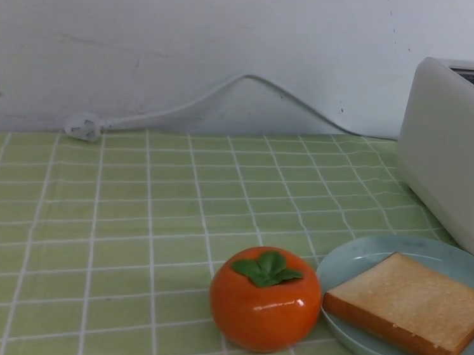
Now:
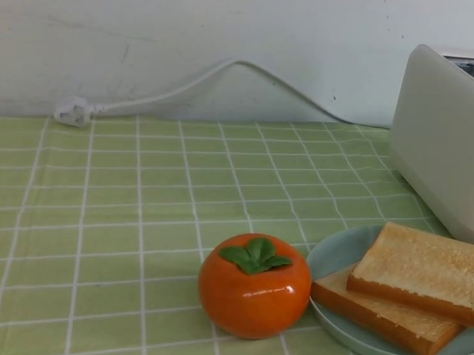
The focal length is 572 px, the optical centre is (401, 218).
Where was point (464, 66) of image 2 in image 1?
[471, 78]
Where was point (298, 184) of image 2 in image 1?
[306, 196]
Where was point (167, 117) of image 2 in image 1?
[177, 131]
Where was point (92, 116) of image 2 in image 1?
[102, 130]
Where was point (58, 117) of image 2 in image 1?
[69, 132]
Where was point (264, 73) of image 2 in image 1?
[273, 87]
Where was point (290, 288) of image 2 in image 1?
[300, 302]
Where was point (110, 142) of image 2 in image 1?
[120, 156]
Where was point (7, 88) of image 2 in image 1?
[19, 103]
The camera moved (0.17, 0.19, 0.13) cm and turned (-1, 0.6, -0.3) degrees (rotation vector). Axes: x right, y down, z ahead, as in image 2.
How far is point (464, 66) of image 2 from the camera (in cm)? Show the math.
Same point in image 1: (471, 78)
Lens distortion: small
Without the rotation = (471, 78) rotated by (1, -0.6, 0.3) degrees = (466, 68)
Disparity in x = 466 - 464 = 2 px, too small to triangulate
Depth ≈ 62.3 cm
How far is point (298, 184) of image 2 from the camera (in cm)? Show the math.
Same point in image 1: (306, 196)
Lens distortion: small
Without the rotation = (306, 196) rotated by (1, -0.6, 0.3) degrees = (300, 185)
Disparity in x = 300 - 298 = 2 px, too small to triangulate
Depth ≈ 65.6 cm
